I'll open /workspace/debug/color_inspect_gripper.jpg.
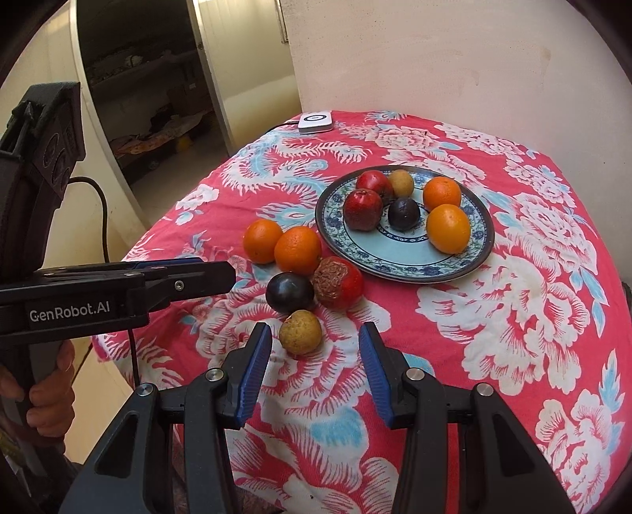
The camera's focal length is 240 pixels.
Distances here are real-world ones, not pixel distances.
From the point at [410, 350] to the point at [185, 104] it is 347.3 centimeters.
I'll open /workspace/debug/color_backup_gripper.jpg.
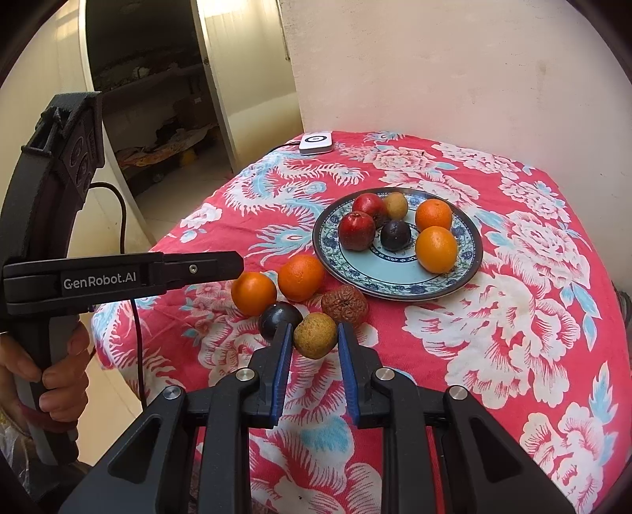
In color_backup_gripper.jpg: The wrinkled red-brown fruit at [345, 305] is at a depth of 14.1 centimeters.
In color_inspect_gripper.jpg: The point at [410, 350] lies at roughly 12.3 centimeters from the camera.
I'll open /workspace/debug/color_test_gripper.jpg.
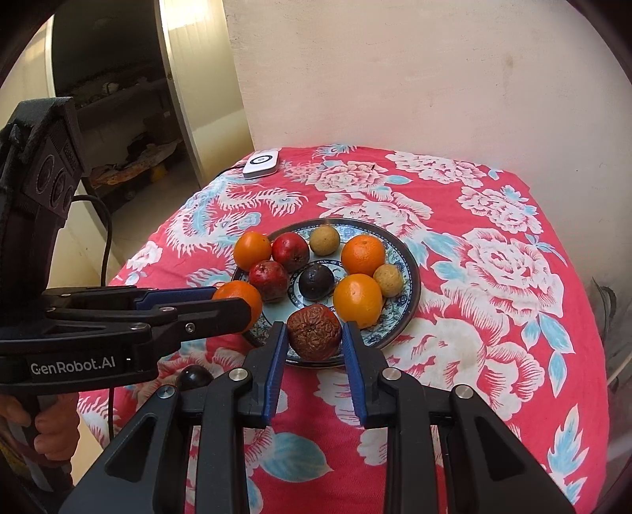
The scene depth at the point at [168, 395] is 6.1 centimeters.
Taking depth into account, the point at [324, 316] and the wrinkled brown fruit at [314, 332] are 1.0 centimeters apart.
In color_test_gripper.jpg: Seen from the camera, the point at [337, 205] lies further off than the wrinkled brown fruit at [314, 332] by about 17.1 centimeters.
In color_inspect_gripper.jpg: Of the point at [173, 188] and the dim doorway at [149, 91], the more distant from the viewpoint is the dim doorway at [149, 91].
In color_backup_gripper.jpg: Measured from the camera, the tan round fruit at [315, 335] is 11.4 centimeters away.
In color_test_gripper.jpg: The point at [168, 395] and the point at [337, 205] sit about 26.6 centimeters from each other.
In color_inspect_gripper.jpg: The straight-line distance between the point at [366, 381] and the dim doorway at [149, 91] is 380.5 centimeters.
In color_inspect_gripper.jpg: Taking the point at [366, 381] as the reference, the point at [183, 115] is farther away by 227.4 centimeters.
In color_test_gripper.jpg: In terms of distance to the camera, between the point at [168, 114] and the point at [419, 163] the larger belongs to the point at [168, 114].
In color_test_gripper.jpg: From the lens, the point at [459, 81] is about 26.4 centimeters away.
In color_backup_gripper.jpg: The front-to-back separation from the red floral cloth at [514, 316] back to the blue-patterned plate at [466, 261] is 3.5 centimeters.
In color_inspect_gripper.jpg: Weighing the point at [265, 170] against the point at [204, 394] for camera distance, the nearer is the point at [204, 394].
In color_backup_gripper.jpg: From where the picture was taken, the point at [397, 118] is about 40.4 centimeters away.
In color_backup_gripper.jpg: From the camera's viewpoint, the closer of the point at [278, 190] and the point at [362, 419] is the point at [362, 419].
